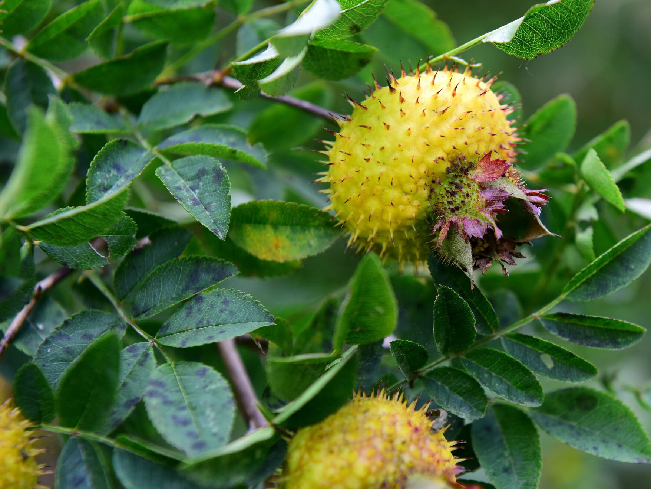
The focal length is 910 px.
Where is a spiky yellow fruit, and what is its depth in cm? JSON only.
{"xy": [412, 155], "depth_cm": 15.7}
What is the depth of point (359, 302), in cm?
14.5
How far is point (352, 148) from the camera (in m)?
0.16
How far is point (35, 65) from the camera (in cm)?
18.1
